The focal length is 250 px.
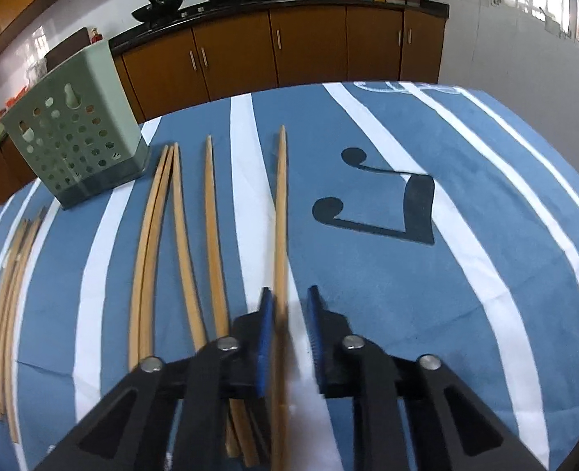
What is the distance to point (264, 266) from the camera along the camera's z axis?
0.14 metres

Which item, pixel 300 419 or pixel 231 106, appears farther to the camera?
pixel 231 106

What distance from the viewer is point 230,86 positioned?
3.693 ft

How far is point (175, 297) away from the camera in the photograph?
13.6 centimetres

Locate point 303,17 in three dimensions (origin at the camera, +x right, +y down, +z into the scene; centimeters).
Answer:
(6.7, -108.5, 90.9)

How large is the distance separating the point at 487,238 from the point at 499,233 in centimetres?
1.6

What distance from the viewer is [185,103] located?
1.12 metres

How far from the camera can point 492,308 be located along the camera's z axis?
11.1 centimetres

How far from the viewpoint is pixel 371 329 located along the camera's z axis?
0.382 feet

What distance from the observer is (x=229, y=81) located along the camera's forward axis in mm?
1102

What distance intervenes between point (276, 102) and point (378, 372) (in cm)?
30.0

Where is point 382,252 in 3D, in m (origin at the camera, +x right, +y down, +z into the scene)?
(0.055, 0.010, 0.143)

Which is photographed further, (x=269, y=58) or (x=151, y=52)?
(x=269, y=58)

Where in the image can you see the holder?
[78,139]

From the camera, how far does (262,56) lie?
1.04 meters

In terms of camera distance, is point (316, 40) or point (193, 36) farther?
point (316, 40)

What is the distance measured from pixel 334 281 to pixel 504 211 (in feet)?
0.53

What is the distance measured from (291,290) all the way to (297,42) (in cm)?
134.7
